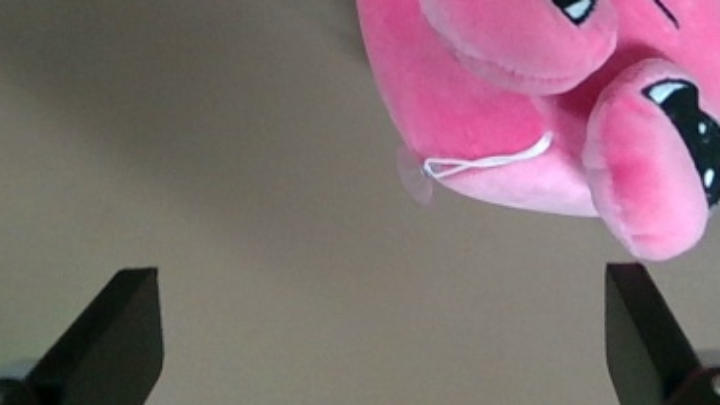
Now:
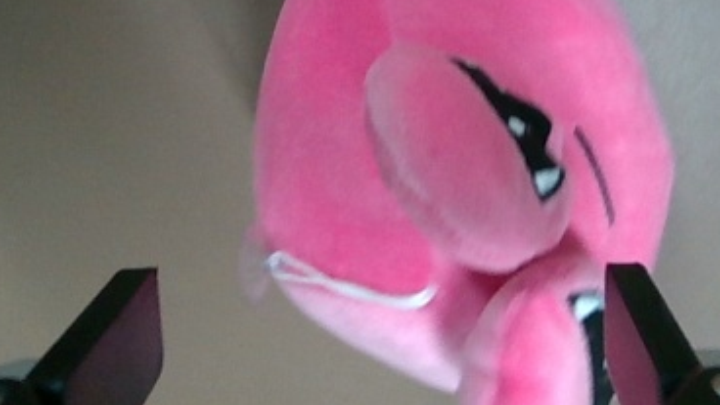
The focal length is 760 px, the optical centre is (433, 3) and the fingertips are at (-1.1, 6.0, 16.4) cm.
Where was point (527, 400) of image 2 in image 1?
[636, 177]
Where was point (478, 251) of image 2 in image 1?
[540, 80]
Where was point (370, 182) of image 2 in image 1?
[465, 74]
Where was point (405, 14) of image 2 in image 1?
out of view
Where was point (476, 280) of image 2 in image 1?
[574, 111]
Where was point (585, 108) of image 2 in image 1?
out of view
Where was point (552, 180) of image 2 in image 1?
[584, 6]
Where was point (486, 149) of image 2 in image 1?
[513, 3]
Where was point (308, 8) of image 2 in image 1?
out of view
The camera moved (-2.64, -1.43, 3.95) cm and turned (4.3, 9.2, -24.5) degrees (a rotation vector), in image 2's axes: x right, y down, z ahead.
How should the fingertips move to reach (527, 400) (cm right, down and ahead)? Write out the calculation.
In image 1: (636, 177)
Lens distortion: small
Without the rotation = (636, 177) rotated by (-4.3, -9.2, 24.5) degrees = (415, 276)
Disparity in y = 276 - 400 = -124 px
Pixels from centre = 276 - 3 = 273 px
Depth = (focal length * move down - pixels from centre * move ahead) / disparity = (760 * (-1.43) - 273 * 3.95) / (-124) = (-1086.8 - 1078.35) / (-124) = -2165.15 / (-124) = 17.5 cm
Right of the camera = (x - centre x) * depth / focal length = (527 - 433) * 17.5 / 760 = 2.2 cm
Down from the camera = (y - centre y) * depth / focal length = (400 - 3) * 17.5 / 760 = 9.1 cm
From the fingertips = (right, down, depth) - fingertips = (2.2, 9.1, 17.5) - (-1.1, 6.0, 16.4) = (3.3, 3.1, 1.1) cm
Between the fingers? no
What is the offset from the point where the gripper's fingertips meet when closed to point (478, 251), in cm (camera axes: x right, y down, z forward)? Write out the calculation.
In image 1: (540, 80)
Lens distortion: small
Without the rotation = (540, 80) rotated by (-4.3, -9.2, 24.5) degrees = (368, 148)
Disparity in x = 368 - 478 = -110 px
Pixels from centre = 368 - 433 = -65 px
Depth = (focal length * move right - pixels from centre * move ahead) / disparity = (760 * (-2.64) - (-65) * 3.95) / (-110) = (-2006.4 - (-256.75)) / (-110) = -1749.65 / (-110) = 15.9 cm
Right of the camera = (x - centre x) * depth / focal length = (478 - 433) * 15.9 / 760 = 0.9 cm
Down from the camera = (y - centre y) * depth / focal length = (251 - 3) * 15.9 / 760 = 5.2 cm
From the fingertips = (right, down, depth) - fingertips = (0.9, 5.2, 15.9) - (-1.1, 6.0, 16.4) = (2.0, -0.8, -0.5) cm
Between the fingers? maybe
